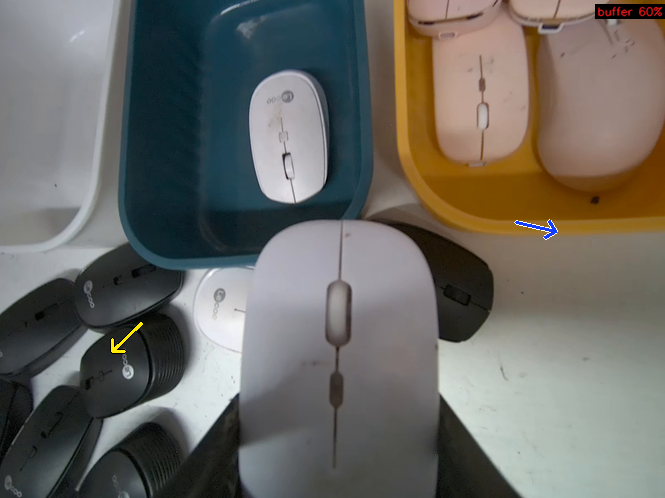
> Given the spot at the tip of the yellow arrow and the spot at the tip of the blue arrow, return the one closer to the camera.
Of the spot at the tip of the blue arrow and the spot at the tip of the yellow arrow, the one nearer the lens is the spot at the tip of the blue arrow.
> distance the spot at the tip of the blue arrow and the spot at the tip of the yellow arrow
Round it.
The segment joining the spot at the tip of the blue arrow and the spot at the tip of the yellow arrow has a length of 11 inches.
